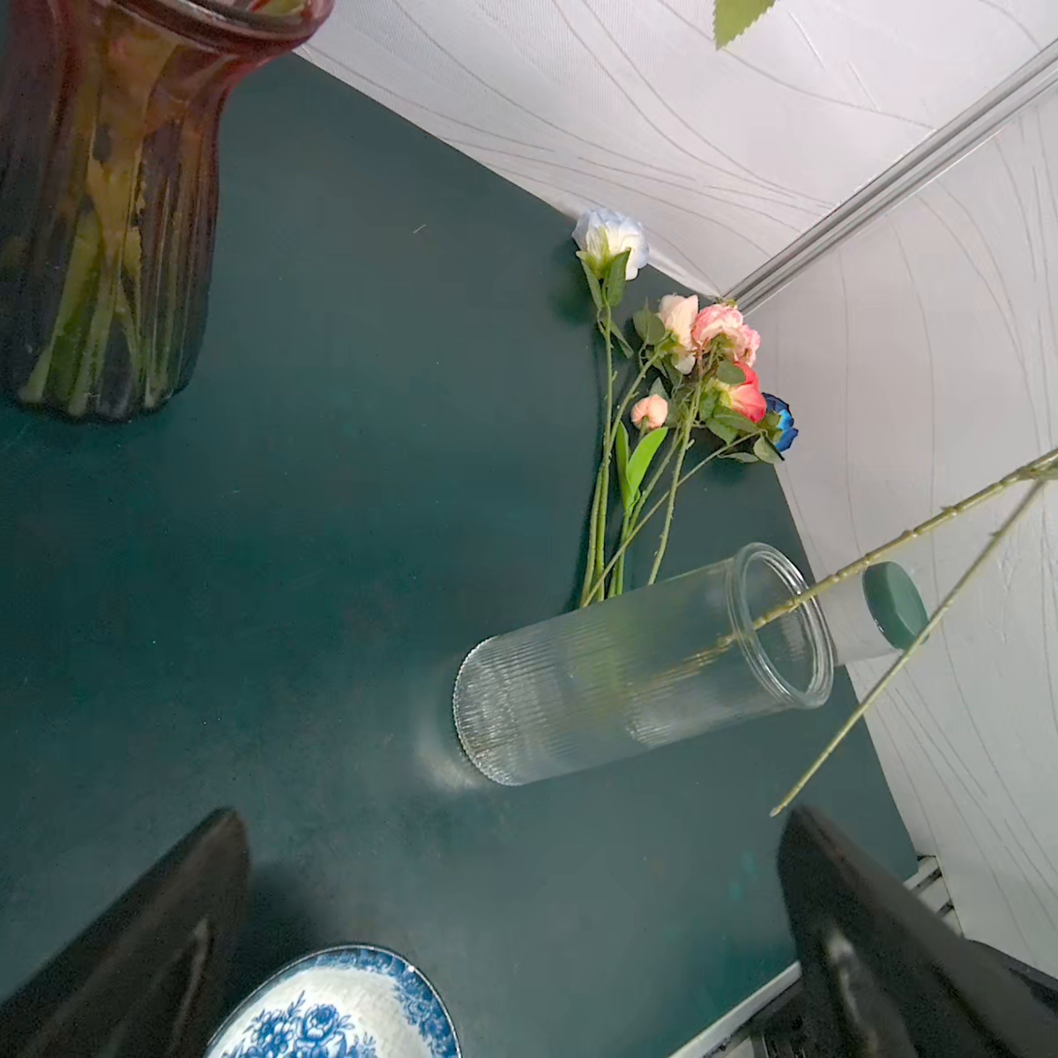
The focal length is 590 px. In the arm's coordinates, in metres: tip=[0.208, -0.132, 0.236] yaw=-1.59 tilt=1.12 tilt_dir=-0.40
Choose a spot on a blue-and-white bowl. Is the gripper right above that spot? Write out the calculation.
Blue-and-white bowl: at (342, 1004)
Spot straight below the gripper: (186, 866)
Offset right in the image ≈ 0.068 m
Offset up in the image ≈ -0.048 m
Image right, in the arm's axes = (cos(yaw), sin(yaw)) = (cos(-1.59), sin(-1.59)) = (-0.019, -1.000)
Image up, in the arm's axes = (-sin(yaw), cos(yaw)) = (1.000, -0.019)
Move = offset right × image right + offset up × image up = 0.068 × (-0.019, -1.000) + (-0.048) × (1.000, -0.019) = (-0.049, -0.067) m
New position = tip + move = (0.208, -0.132) + (-0.049, -0.067) = (0.159, -0.199) m
Distance to move = √((-0.049)² + (-0.067)²) = 0.083 m
Lined up (within 0.02 m)? 0.083 ≥ 0.02, so no
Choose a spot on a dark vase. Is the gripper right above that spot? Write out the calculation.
Dark vase: at (78, 240)
Spot straight below the gripper: (186, 866)
Offset right in the image ≈ -0.107 m
Offset up in the image ≈ 0.191 m
Image right, in the arm's axes = (cos(yaw), sin(yaw)) = (cos(-1.59), sin(-1.59)) = (-0.019, -1.000)
Image up, in the arm's axes = (-sin(yaw), cos(yaw)) = (1.000, -0.019)
Move = offset right × image right + offset up × image up = -0.107 × (-0.019, -1.000) + 0.191 × (1.000, -0.019) = (0.193, 0.103) m
New position = tip + move = (0.208, -0.132) + (0.193, 0.103) = (0.401, -0.029) m
Distance to move = √(0.193² + 0.103²) = 0.219 m
Lined up (within 0.02 m)? 0.219 ≥ 0.02, so no
